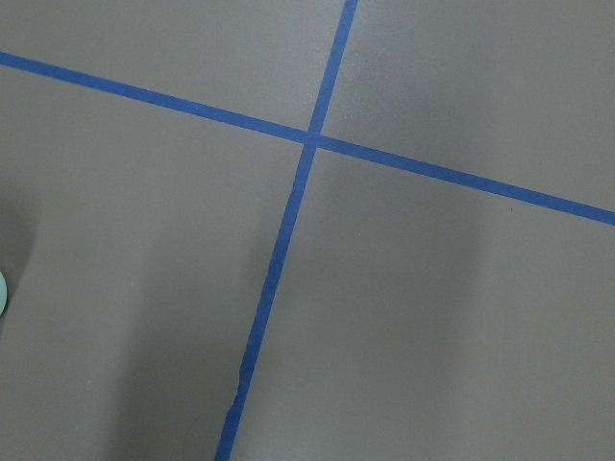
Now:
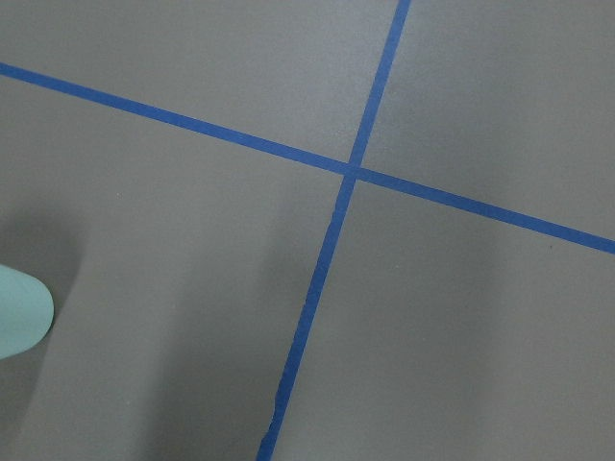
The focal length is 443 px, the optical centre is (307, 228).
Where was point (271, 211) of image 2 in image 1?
[230, 183]
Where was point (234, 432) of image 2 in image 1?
[199, 407]
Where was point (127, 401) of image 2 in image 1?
[88, 381]
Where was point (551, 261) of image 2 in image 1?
[513, 224]
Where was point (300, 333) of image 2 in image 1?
[263, 305]
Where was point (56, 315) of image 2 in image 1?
[9, 296]
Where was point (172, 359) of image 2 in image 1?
[133, 336]
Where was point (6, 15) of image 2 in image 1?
out of view
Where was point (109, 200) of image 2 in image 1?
[61, 176]
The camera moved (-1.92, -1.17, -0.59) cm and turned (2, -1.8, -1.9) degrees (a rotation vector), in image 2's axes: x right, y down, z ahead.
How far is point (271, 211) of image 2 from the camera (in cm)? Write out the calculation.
In image 1: (230, 183)
Lens distortion: small
With the camera's turn undone = (230, 183) rotated by (-2, 1.8, 1.9) degrees = (246, 196)
Disparity in x = 246 − 271 = -25 px
Pixels from centre = 246 − 307 = -61 px
Depth = (focal length × move right − pixels from centre × move ahead) / disparity = (443 × (-1.92) − (-61) × (-0.59)) / (-25) = (-850.56 − 35.99) / (-25) = -886.55 / (-25) = 35.5 cm
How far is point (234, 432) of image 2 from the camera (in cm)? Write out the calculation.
In image 1: (199, 407)
Lens distortion: small
With the camera's turn undone = (199, 407) rotated by (-2, 1.8, 1.9) degrees = (206, 420)
Disparity in x = 206 − 234 = -28 px
Pixels from centre = 206 − 307 = -101 px
Depth = (focal length × move right − pixels from centre × move ahead) / disparity = (443 × (-1.92) − (-101) × (-0.59)) / (-28) = (-850.56 − 59.59) / (-28) = -910.15 / (-28) = 32.5 cm
